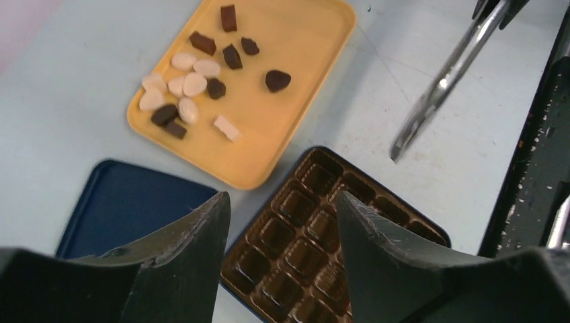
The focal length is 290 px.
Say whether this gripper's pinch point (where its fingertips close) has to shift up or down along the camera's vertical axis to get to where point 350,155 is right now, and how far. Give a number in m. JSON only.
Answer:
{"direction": "up", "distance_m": 0.027}

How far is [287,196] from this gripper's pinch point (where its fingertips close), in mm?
185

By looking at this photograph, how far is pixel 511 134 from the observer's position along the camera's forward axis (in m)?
0.37

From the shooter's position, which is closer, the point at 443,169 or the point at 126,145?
the point at 443,169

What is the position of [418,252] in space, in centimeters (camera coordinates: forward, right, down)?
(7.1, 3.2, 2.2)

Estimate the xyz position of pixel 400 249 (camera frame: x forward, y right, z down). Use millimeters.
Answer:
(75, 30, 23)

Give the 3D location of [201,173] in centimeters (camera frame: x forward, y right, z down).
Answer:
(37.9, -11.2, 1.5)

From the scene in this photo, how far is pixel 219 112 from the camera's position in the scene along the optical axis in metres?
0.40

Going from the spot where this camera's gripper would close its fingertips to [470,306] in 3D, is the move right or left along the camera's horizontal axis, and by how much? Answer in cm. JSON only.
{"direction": "right", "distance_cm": 3.3}

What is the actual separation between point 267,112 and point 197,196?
0.472ft

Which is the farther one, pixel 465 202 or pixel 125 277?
pixel 465 202

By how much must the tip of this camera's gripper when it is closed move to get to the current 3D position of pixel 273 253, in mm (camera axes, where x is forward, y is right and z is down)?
(171, -12, 84)

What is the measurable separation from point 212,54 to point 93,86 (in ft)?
0.59

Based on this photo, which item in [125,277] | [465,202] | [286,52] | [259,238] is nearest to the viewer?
[125,277]

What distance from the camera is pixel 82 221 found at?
371 millimetres

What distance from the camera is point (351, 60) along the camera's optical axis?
16.03 inches

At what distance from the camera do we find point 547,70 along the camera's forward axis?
38.9 centimetres

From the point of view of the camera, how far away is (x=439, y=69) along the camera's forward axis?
39.7cm

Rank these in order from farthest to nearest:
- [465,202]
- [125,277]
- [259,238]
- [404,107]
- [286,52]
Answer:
[286,52], [404,107], [465,202], [259,238], [125,277]

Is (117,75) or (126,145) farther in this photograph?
(117,75)

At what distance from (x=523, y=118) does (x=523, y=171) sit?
7.4 centimetres

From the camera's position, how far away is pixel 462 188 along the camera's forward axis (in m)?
0.36

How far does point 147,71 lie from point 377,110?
1.094 feet

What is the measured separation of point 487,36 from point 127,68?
44.5 centimetres

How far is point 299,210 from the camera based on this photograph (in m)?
0.33

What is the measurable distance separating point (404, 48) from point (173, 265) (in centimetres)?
43.0

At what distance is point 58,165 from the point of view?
0.39 m
